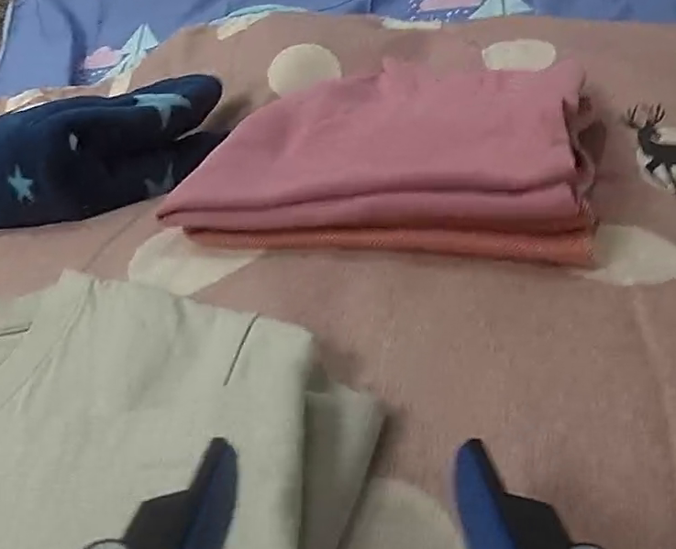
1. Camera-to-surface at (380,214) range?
Seen from the camera, the surface at (380,214) lies at a depth of 23.8 cm.
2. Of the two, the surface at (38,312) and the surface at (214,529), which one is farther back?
Of the two, the surface at (38,312) and the surface at (214,529), the farther is the surface at (38,312).
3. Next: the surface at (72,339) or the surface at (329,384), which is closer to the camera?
Of the surface at (72,339) and the surface at (329,384), the one in front from the camera's view is the surface at (329,384).
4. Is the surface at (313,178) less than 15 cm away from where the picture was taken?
No
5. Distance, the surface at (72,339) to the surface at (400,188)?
The straight-line distance between the surface at (72,339) and the surface at (400,188) is 15.7 cm.
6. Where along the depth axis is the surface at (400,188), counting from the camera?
The distance between the camera and the surface at (400,188) comes out to 23.6 cm.
